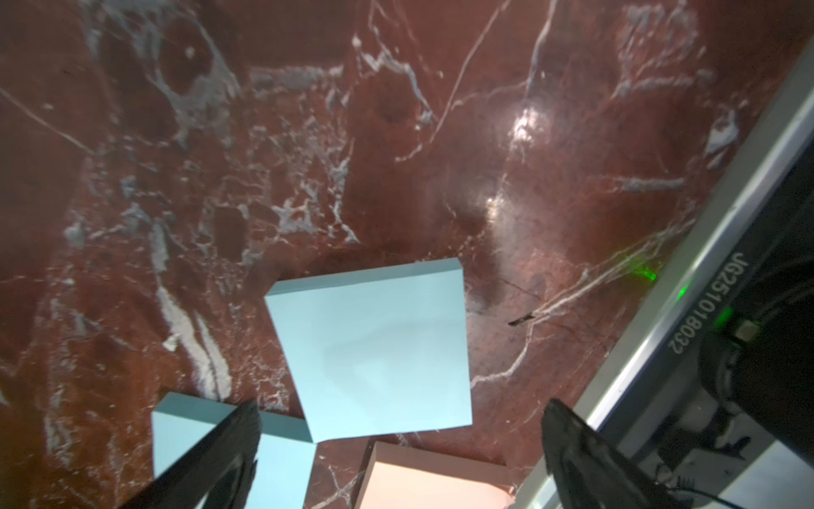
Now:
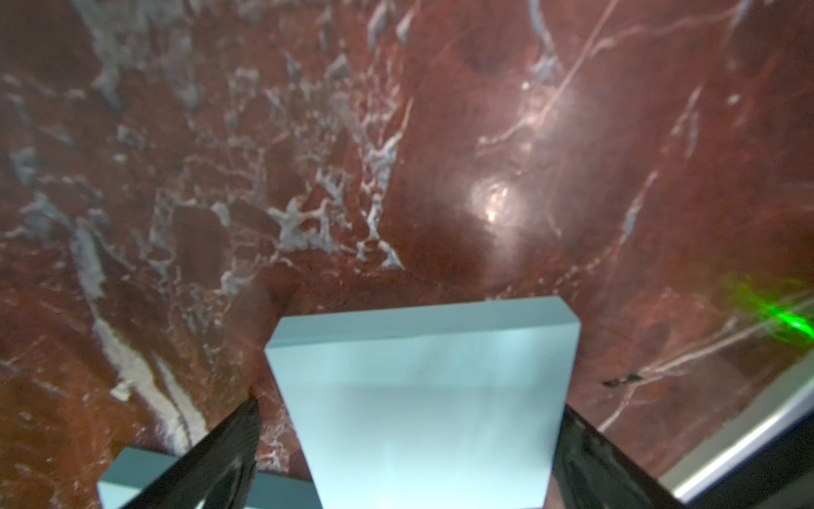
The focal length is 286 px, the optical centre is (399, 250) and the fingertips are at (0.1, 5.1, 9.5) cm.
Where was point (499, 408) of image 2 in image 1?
[423, 339]
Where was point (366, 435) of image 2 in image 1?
[340, 359]
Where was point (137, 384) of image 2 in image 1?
[182, 337]
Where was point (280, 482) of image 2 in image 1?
[282, 418]
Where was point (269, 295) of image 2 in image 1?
[273, 264]
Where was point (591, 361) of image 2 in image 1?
[497, 306]
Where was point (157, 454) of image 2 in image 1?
[191, 397]
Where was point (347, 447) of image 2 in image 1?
[326, 374]
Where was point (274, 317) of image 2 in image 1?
[276, 280]
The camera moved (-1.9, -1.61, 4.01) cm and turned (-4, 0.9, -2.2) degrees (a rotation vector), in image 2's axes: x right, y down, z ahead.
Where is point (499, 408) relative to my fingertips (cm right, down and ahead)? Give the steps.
In image 1: (423, 339)
Lens distortion: small
Corrected for the turn = (423, 339) rotated by (4, -0.9, 2.2) degrees = (415, 318)
Parallax in y = 318 - 408 = -90 px
Pixels from centre = 318 - 250 = 68 px
Depth = (focal length * move down - pixels from centre * move ahead) / parallax = (286 * (-1.61) - 68 * 4.01) / (-90) = (-460.46 - 272.68) / (-90) = -733.14 / (-90) = 8.1 cm
Right of the camera ~ 2.8 cm
Down from the camera ~ 4.2 cm
From the fingertips = (right, down, depth) - fingertips = (2.8, 4.2, 8.1) - (0.1, 5.1, 9.5) = (2.7, -0.9, -1.4) cm
Would the fingertips close on that exact spot? maybe
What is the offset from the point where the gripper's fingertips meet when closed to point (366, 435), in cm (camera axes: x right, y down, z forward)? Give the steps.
In image 1: (340, 359)
Lens distortion: small
Corrected for the turn = (340, 359) rotated by (4, -0.9, 2.2) degrees = (333, 335)
Parallax in y = 335 - 435 = -100 px
Pixels from centre = 335 - 250 = 85 px
Depth = (focal length * move down - pixels from centre * move ahead) / parallax = (286 * (-1.61) - 85 * 4.01) / (-100) = (-460.46 - 340.85) / (-100) = -801.31 / (-100) = 8.0 cm
Right of the camera ~ -0.9 cm
Down from the camera ~ 4.8 cm
From the fingertips = (right, down, depth) - fingertips = (-0.9, 4.8, 8.0) - (0.1, 5.1, 9.5) = (-1.0, -0.3, -1.5) cm
Would the fingertips close on that exact spot? yes
